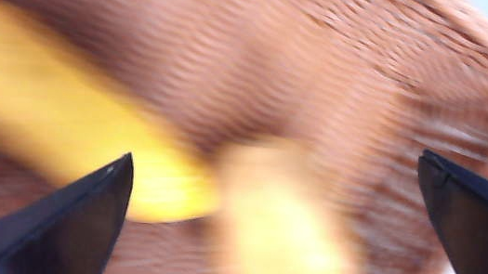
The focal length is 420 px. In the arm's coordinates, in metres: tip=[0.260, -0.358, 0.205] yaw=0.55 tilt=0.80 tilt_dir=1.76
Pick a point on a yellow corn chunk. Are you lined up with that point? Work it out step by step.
Yellow corn chunk: at (57, 127)
Where the gripper would land if lowered vertically: (217, 197)
Offset right in the image ≈ -0.077 m
Offset up in the image ≈ 0.028 m
Image right, in the arm's axes = (cos(yaw), sin(yaw)) = (cos(0.55), sin(0.55)) = (0.853, 0.523)
Image up, in the arm's axes = (-sin(yaw), cos(yaw)) = (-0.523, 0.853)
Move = offset right × image right + offset up × image up = -0.077 × (0.853, 0.523) + 0.028 × (-0.523, 0.853) = (-0.080, -0.016) m
Goal = tip + move = (0.260, -0.358) + (-0.080, -0.016) = (0.180, -0.374) m
Length of the move = √((-0.080)² + (-0.016)²) = 0.082 m
Lined up (within 0.02 m)? 0.082 ≥ 0.02, so no
